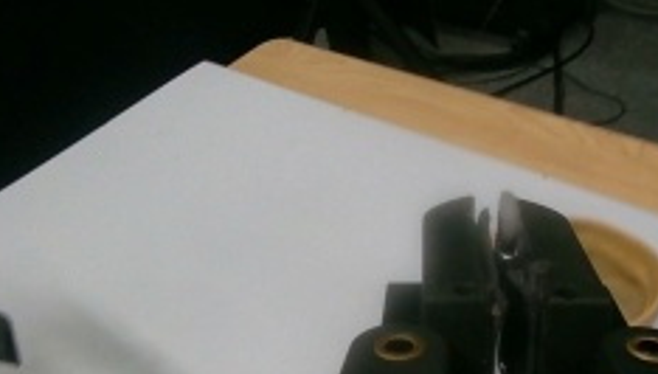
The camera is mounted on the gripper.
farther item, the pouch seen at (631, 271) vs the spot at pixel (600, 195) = The spot at pixel (600, 195).
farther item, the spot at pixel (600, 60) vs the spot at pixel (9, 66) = The spot at pixel (600, 60).
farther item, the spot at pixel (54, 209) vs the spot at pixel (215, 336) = The spot at pixel (54, 209).
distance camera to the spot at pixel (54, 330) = 17 inches.
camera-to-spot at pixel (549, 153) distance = 19 inches.
